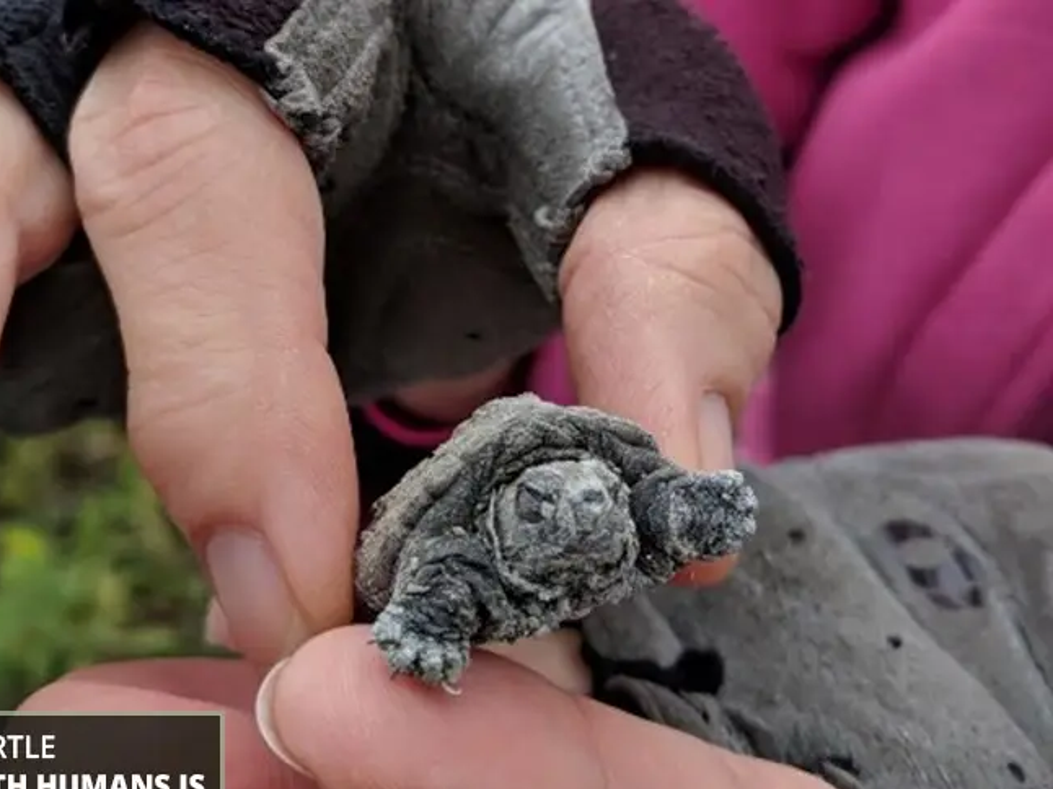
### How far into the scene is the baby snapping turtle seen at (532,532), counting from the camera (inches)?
around 7.8 in

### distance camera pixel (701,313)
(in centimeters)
around 23.2 cm

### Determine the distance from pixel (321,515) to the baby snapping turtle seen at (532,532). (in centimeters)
around 2.5 cm

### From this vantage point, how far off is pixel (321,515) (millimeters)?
around 215 mm

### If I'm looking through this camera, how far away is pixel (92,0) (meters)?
around 0.231 m

